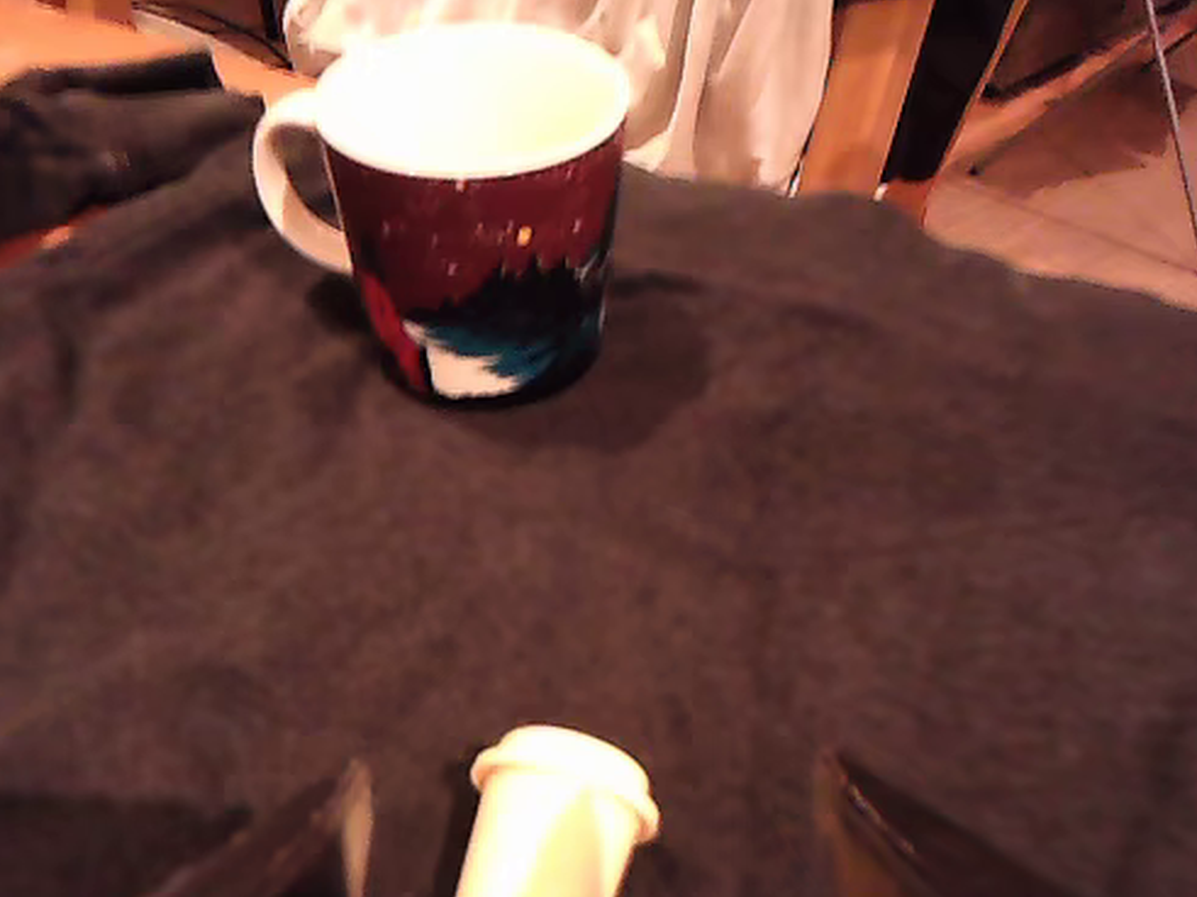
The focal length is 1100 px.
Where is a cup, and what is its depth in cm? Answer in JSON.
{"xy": [464, 198], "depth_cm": 26.4}
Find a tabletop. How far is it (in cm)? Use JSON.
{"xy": [1022, 542], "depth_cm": 27.8}
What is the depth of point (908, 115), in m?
0.539
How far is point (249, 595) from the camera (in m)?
0.267
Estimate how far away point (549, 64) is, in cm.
31.1
